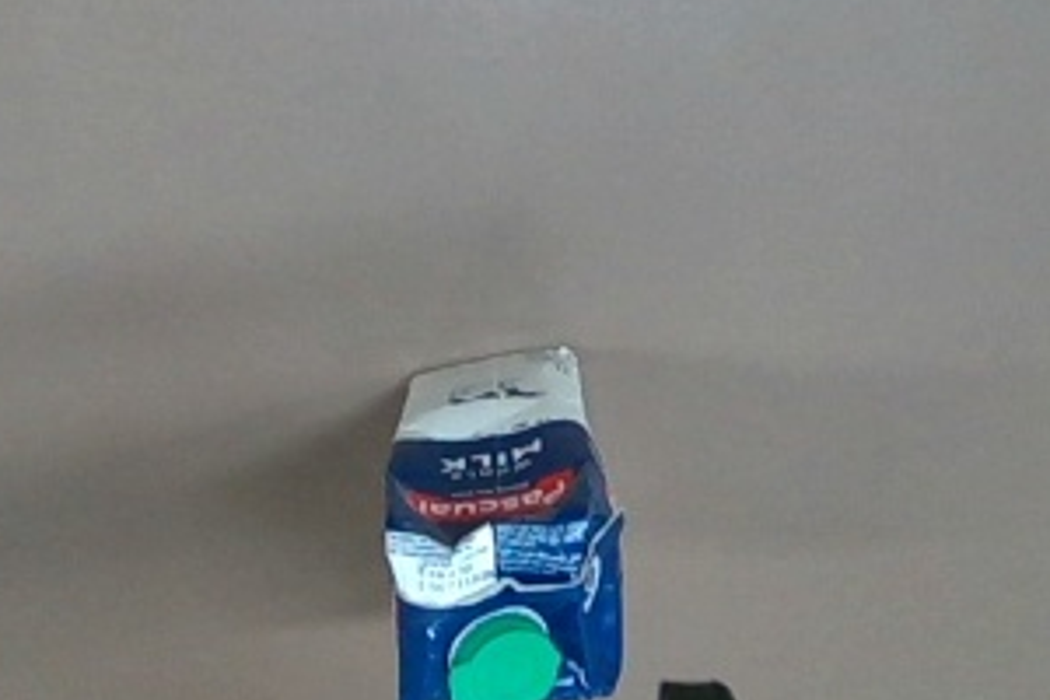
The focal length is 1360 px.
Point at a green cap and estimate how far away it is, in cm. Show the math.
Pixel: (505, 663)
Edges: (453, 663), (558, 663)
Span in pixels = 558 - 453 = 105 px
Physical span ~ 3.2 cm
Distance from the camera = focal length * physical span / span in pixels = 1360 * 3.2 / 105 = 41.4 cm
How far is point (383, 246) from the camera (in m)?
0.591
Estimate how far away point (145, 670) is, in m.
0.626
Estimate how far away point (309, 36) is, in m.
0.580
